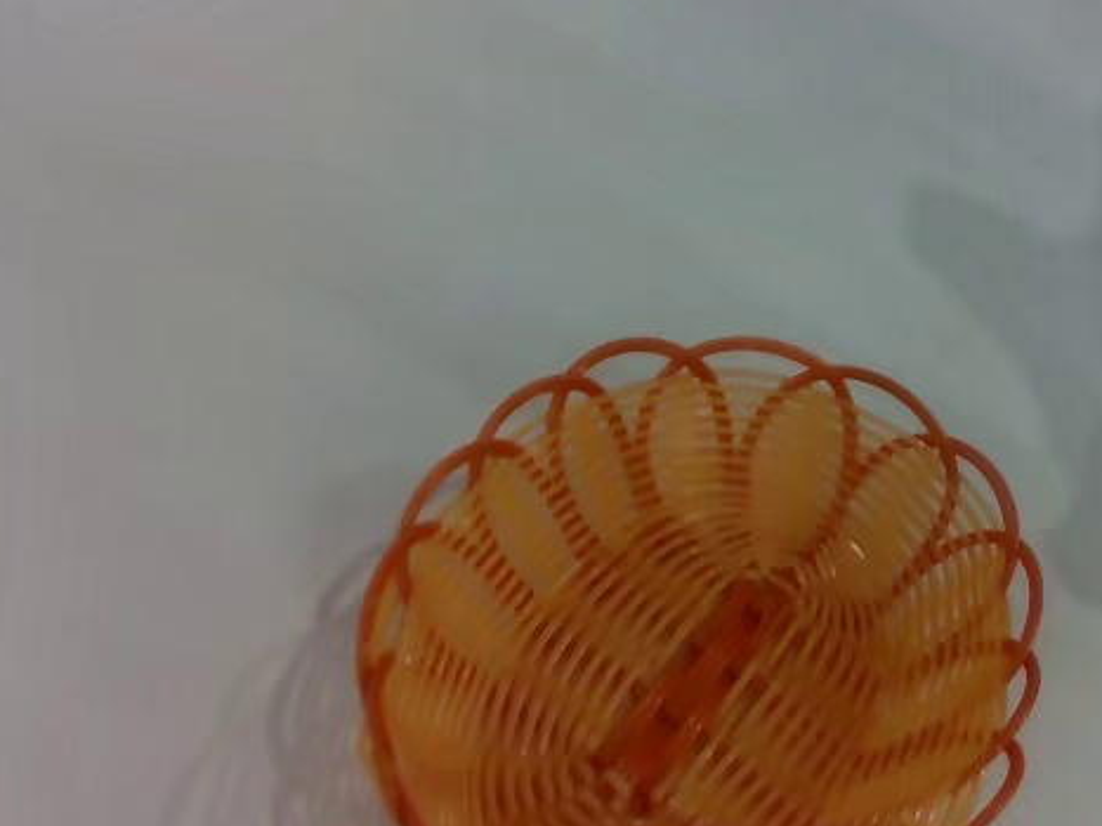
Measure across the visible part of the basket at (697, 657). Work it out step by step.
Real span ≈ 14.9 cm
Edges: (359, 661), (1034, 661)
Span in the image = 1034 − 359 = 675 px
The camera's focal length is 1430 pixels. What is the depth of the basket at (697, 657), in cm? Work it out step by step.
Distance from the camera = focal length × real span / span in the image = 1430 × 14.9 / 675 = 31.6 cm
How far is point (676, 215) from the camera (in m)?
0.465
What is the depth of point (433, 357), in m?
0.391
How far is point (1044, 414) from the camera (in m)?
0.460
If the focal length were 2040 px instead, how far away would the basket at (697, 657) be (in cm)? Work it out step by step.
Distance from the camera = focal length × real span / span in the image = 2040 × 14.9 / 675 = 45.0 cm
